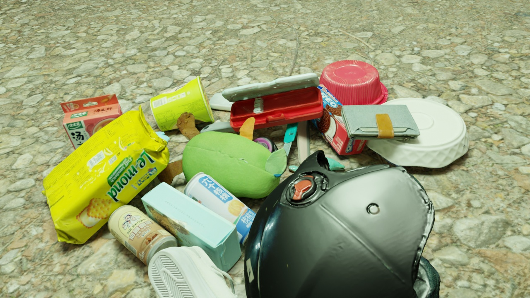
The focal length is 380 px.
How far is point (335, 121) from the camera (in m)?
0.796
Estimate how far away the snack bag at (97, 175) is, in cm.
67.5
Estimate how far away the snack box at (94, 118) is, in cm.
79.9
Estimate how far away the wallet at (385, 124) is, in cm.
73.1
